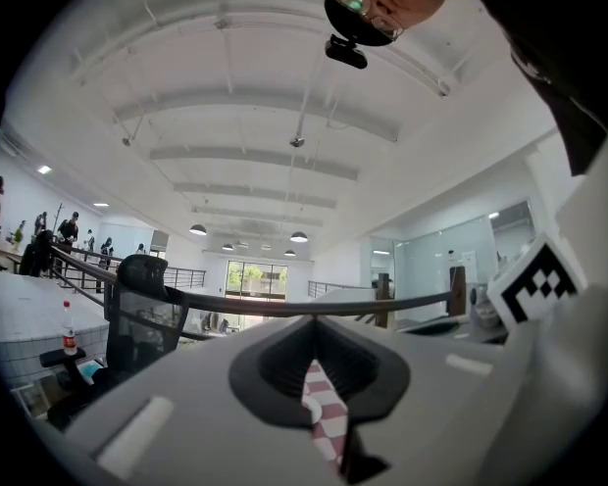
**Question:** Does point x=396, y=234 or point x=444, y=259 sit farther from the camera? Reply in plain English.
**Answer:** Point x=396, y=234 is further.

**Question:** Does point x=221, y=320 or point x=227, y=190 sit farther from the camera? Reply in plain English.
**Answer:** Point x=221, y=320 is further.

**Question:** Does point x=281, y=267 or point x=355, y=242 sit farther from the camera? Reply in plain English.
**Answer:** Point x=281, y=267 is further.

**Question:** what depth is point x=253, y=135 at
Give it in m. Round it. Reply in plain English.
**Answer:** Approximately 2.4 meters.

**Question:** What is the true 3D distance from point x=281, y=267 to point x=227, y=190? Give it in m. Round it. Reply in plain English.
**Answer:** Estimated: 3.4 meters.

